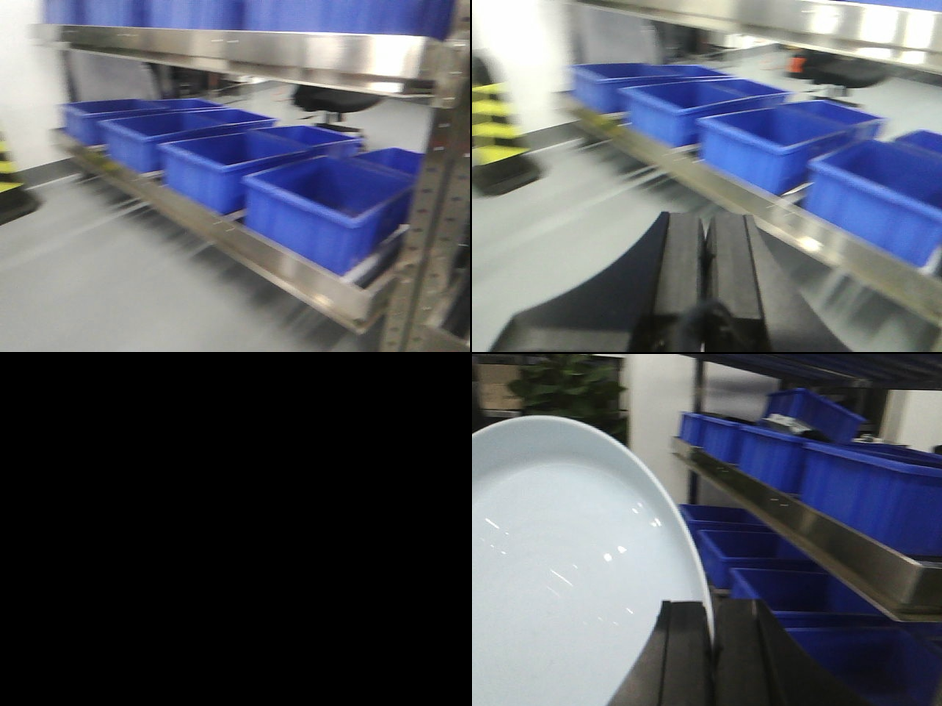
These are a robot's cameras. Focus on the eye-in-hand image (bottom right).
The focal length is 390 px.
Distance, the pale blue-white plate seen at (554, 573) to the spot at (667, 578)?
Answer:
about 0.053 m
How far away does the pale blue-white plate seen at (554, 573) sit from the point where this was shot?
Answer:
about 0.172 m
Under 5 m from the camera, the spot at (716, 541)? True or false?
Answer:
true
